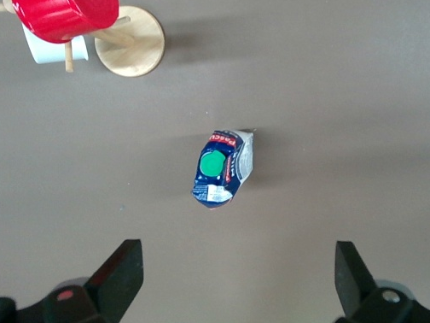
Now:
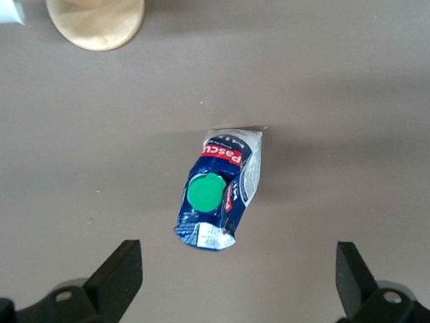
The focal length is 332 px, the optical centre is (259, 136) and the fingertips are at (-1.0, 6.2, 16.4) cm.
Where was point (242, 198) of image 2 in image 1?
[238, 177]
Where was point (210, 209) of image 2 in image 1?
[215, 174]
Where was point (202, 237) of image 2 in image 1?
[210, 194]
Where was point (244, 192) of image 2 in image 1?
[239, 173]
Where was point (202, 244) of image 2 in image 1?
[210, 199]
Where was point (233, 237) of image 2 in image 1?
[231, 194]
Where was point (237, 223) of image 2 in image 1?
[234, 192]
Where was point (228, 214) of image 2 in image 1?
[227, 183]
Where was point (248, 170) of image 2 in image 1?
[242, 158]
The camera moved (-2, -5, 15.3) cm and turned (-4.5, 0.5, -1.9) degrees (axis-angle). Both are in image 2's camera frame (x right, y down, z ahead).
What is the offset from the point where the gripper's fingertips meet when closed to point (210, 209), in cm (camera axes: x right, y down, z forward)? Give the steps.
In image 1: (215, 174)
Lens distortion: small
With the camera's turn undone = (215, 174) rotated by (4.5, -0.5, 1.9) degrees = (212, 146)
Parallax in y = 146 - 209 = -63 px
Pixels from centre = 146 - 136 = 10 px
Depth = (focal length * move down - pixels from centre * move ahead) / parallax = (332 * (-5) - 10 * 15.3) / (-63) = (-1660 - 153) / (-63) = -1813 / (-63) = 28.8 cm
Right of the camera = (x - centre x) * depth / focal length = (210 - 259) * 28.8 / 332 = -4.3 cm
Down from the camera = (y - centre y) * depth / focal length = (209 - 136) * 28.8 / 332 = 6.3 cm
From the fingertips = (right, down, depth) - fingertips = (-4.3, 6.3, 28.8) - (-1.0, 6.2, 16.4) = (-3.3, 0.1, 12.4) cm
Between the fingers? no
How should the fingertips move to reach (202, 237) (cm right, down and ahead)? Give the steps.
In image 1: (210, 194)
Lens distortion: small
With the camera's turn undone = (210, 194) rotated by (4.5, -0.5, 1.9) degrees = (206, 166)
Parallax in y = 166 - 237 = -71 px
Pixels from centre = 166 - 136 = 30 px
Depth = (focal length * move down - pixels from centre * move ahead) / parallax = (332 * (-5) - 30 * 15.3) / (-71) = (-1660 - 459) / (-71) = -2119 / (-71) = 29.8 cm
Right of the camera = (x - centre x) * depth / focal length = (202 - 259) * 29.8 / 332 = -5.1 cm
Down from the camera = (y - centre y) * depth / focal length = (237 - 136) * 29.8 / 332 = 9.1 cm
From the fingertips = (right, down, depth) - fingertips = (-5.1, 9.1, 29.8) - (-1.0, 6.2, 16.4) = (-4.1, 2.9, 13.4) cm
Between the fingers? no
